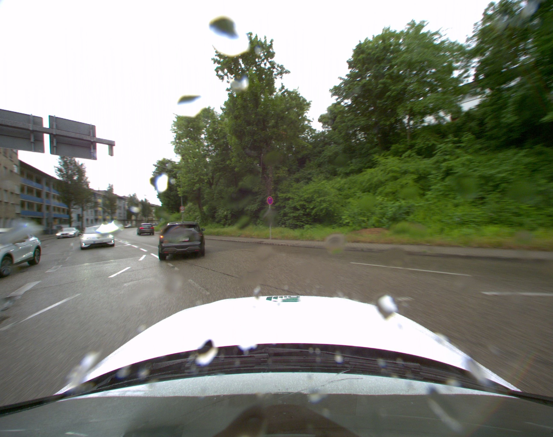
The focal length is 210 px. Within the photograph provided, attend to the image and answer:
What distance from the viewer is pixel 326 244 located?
11.7 meters

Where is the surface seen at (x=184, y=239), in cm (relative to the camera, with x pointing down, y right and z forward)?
(85, -377, 811)

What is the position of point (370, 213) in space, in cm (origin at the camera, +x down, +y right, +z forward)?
(-27, 689, 1582)

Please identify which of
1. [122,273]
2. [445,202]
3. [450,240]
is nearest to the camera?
[122,273]

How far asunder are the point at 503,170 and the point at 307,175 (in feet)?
69.0

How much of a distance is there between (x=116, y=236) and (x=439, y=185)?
2228cm

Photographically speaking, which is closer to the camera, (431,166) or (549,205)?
(549,205)

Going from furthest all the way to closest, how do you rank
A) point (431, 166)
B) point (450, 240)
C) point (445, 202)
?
point (431, 166) > point (445, 202) > point (450, 240)

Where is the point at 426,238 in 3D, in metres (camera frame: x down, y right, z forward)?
(1.01, 7.19, 10.17)

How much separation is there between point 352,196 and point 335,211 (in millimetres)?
4335

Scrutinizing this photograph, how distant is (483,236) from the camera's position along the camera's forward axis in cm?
957

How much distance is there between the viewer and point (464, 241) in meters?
9.03

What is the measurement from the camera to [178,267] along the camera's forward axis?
7.78 m

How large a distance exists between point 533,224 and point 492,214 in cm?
142

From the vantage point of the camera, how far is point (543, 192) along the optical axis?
980 centimetres

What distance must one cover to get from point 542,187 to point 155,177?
61453mm

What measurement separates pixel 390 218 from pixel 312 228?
5.43m

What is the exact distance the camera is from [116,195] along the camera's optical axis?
67379mm

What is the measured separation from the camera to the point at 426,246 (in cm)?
946

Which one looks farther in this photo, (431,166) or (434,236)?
(431,166)

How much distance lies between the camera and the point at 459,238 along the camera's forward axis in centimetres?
934

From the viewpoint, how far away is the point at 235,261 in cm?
779

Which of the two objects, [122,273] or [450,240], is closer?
[122,273]
